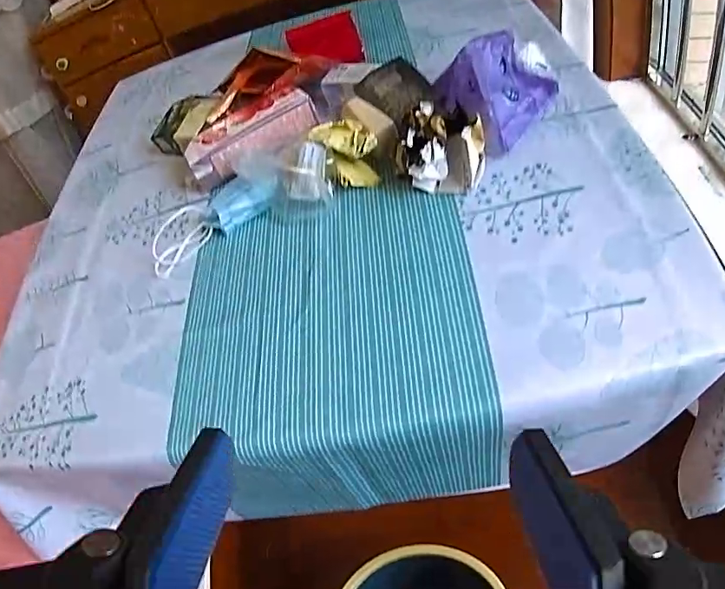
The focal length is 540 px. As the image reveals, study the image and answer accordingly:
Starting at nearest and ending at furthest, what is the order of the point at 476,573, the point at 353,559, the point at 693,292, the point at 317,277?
1. the point at 693,292
2. the point at 317,277
3. the point at 476,573
4. the point at 353,559

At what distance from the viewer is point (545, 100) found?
47.3 cm

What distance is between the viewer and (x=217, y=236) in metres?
0.470

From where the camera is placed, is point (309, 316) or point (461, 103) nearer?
point (309, 316)

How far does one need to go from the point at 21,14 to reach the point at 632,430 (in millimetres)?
1665

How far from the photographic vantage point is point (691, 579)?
0.060 metres

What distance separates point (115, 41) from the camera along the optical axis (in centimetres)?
113.0

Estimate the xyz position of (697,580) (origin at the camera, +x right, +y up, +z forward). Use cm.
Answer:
(5.1, -4.3, 6.0)

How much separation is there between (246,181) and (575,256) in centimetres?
29.5

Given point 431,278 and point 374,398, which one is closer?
point 374,398

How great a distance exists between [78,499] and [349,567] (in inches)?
23.72

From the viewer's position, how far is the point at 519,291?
36.0 cm

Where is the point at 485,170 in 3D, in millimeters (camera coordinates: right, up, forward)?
(105, 106, 438)

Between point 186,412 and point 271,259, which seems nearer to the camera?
point 186,412

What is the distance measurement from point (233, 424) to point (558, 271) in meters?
0.252

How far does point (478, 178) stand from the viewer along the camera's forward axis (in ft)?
1.363

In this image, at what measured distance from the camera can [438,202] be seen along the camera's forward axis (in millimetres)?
429

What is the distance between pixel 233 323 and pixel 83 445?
6.28 inches

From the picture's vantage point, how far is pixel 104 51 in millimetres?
1148

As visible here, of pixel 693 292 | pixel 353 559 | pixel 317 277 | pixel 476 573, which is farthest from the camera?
pixel 353 559

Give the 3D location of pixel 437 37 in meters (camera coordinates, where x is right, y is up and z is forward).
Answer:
(0.092, 0.319, 0.601)

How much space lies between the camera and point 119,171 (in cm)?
59.5

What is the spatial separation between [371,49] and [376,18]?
0.098 meters
